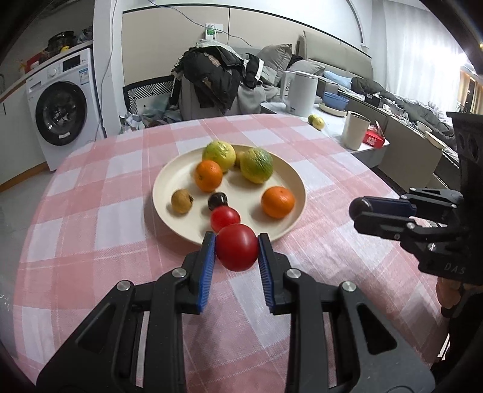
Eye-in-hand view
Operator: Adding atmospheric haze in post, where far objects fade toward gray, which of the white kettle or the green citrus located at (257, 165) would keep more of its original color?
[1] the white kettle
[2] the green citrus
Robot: 2
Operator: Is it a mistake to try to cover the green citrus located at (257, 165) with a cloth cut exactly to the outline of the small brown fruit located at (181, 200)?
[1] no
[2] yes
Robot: 2
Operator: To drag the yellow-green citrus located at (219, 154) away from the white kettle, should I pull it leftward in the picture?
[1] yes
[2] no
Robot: 1
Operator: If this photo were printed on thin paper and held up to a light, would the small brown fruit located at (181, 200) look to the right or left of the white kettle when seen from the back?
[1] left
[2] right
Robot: 2
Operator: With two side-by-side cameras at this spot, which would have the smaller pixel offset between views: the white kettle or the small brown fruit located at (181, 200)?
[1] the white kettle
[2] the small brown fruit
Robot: 1
